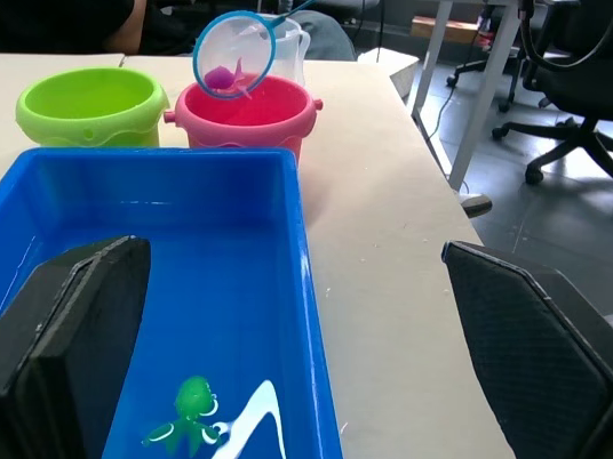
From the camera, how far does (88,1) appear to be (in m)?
0.865

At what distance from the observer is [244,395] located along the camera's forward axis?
0.796 feet

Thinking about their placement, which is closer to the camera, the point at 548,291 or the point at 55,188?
the point at 548,291

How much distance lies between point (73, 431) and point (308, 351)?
15.0 cm

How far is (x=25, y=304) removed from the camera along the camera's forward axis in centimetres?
6.1

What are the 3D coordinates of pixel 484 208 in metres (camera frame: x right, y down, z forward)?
(0.176, -0.021, 0.453)

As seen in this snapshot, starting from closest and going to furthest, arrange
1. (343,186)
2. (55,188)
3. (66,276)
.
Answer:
(66,276)
(55,188)
(343,186)

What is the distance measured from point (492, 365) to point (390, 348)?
21.3 centimetres

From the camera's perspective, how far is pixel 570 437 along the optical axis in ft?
0.205

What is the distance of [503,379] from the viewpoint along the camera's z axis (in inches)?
3.04

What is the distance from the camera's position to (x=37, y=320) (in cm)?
5.8

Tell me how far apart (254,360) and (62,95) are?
0.971 ft

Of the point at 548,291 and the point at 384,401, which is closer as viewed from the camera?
the point at 548,291

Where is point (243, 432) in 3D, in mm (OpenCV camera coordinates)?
(-33, 104, 227)

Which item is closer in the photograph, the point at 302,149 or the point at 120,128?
the point at 120,128

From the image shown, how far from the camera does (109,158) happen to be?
321mm

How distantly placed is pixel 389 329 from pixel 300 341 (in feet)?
0.344

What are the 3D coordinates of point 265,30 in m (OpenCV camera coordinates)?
(-0.035, -0.168, 0.375)

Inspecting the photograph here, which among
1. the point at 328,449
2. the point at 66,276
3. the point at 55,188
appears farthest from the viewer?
the point at 55,188

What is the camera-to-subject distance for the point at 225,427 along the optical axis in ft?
0.748

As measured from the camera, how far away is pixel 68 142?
1.100 ft

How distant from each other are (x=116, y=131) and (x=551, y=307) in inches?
13.24

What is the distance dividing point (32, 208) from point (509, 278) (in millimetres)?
325
